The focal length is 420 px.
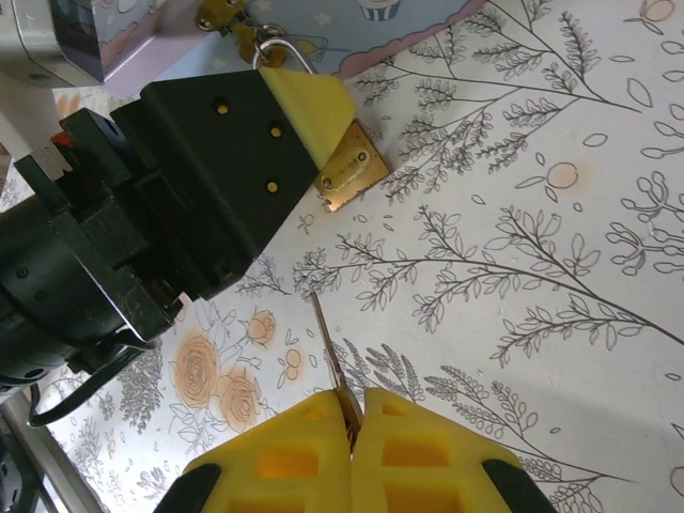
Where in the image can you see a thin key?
(329,347)

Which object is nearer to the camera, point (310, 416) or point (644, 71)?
point (310, 416)

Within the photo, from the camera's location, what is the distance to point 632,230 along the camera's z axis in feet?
0.393

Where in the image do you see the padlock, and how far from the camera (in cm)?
(350, 171), 17.7 cm

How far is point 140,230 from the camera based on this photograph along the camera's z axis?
114 millimetres

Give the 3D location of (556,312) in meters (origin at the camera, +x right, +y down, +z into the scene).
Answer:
(0.065, 0.017, 0.128)

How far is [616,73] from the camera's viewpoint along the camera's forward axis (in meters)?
0.129

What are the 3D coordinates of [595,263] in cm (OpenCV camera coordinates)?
(7.5, 0.2, 12.4)

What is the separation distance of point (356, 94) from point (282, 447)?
163 mm

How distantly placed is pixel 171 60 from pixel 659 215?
187 mm

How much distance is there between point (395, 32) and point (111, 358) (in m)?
0.171

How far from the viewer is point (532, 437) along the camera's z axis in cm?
12.6

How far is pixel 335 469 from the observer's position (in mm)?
62

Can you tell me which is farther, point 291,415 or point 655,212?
point 655,212

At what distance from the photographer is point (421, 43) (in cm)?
17.6

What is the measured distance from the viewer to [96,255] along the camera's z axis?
0.111 metres

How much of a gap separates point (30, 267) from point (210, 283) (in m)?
0.054

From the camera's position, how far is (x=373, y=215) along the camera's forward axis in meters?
0.176
